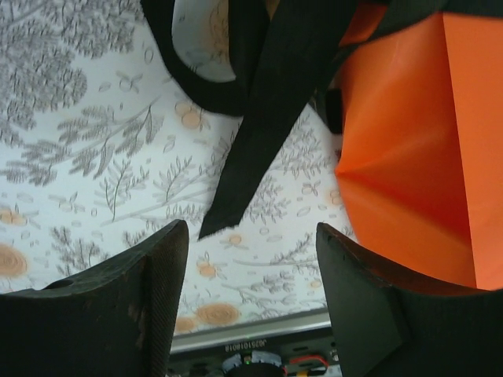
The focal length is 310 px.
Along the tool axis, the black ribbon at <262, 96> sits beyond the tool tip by 4.8 centimeters.
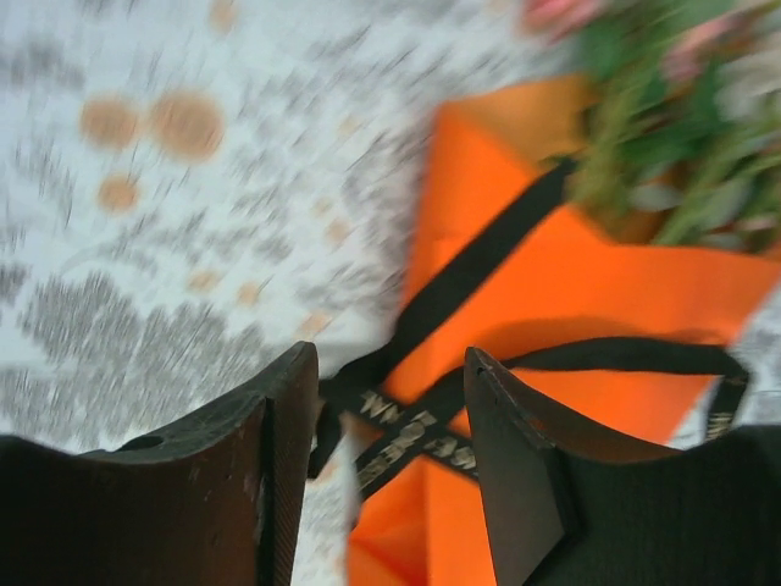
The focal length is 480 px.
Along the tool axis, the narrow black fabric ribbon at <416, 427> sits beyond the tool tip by 4.8 centimeters.
